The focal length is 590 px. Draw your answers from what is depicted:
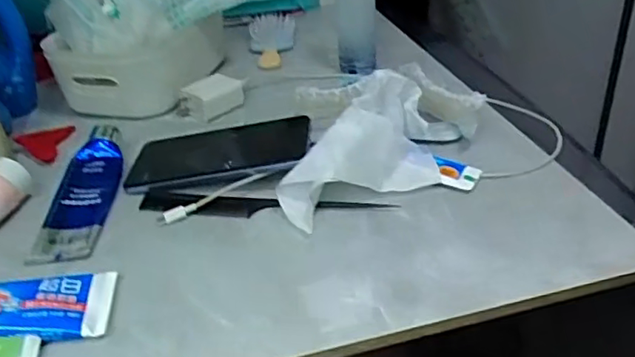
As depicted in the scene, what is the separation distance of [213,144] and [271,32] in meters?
0.280

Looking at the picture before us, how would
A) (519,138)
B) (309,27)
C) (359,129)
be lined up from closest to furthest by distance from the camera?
(359,129) → (519,138) → (309,27)

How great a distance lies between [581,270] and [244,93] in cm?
38.7

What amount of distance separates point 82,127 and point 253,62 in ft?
0.748

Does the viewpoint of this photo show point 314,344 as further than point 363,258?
No

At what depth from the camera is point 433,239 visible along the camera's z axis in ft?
1.404

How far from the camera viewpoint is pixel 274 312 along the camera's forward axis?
377mm

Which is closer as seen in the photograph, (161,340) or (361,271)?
(161,340)

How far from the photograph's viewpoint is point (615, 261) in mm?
392

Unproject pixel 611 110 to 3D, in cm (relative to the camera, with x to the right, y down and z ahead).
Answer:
(67.5, -15.5, 135.4)

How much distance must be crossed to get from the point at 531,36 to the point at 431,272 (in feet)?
2.822

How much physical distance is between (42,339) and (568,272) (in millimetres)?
337

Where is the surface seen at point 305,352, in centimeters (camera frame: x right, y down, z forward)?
(-0.7, 10.3, 35.0)

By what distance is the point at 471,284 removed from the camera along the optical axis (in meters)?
0.385

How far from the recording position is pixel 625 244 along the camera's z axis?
1.330ft

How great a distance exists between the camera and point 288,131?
537 millimetres

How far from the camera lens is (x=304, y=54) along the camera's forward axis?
70.4cm

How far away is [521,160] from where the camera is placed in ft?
1.656

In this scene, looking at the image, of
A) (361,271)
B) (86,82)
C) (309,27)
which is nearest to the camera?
(361,271)

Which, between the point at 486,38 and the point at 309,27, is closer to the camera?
the point at 309,27

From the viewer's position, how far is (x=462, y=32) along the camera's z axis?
1.032 metres

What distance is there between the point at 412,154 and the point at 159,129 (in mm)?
281

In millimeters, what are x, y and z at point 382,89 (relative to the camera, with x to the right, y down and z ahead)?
(55, -75, 498)
